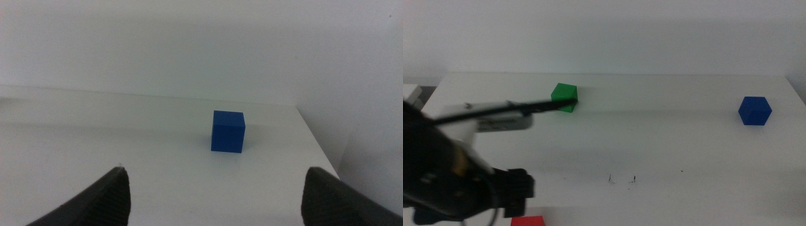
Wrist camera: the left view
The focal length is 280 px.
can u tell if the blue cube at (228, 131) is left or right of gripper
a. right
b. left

a.

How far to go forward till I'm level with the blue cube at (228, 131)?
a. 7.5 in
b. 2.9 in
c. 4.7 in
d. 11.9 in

d.

